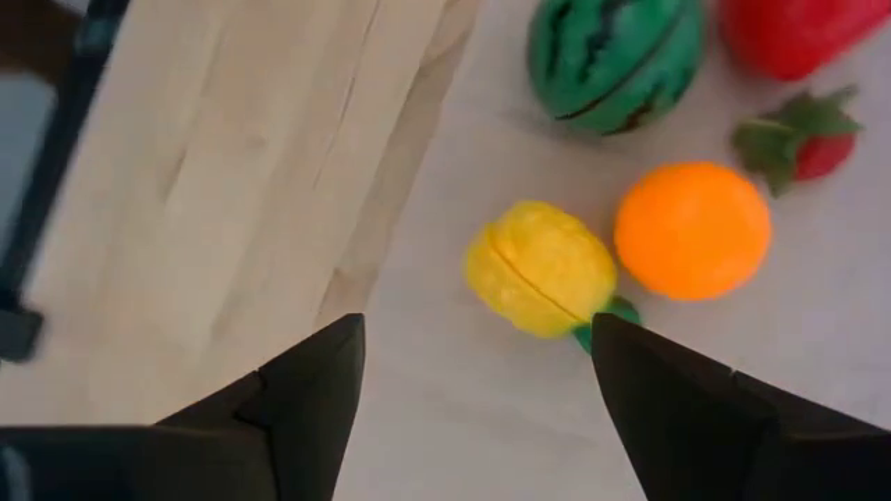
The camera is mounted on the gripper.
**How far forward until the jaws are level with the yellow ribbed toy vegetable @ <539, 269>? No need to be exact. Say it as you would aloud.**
fifty-four millimetres

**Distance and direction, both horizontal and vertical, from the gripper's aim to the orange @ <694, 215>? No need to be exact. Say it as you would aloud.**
right by seventy-seven millimetres, up by fourteen millimetres

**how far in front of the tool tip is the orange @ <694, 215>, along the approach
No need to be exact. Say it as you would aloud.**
fifty-six millimetres

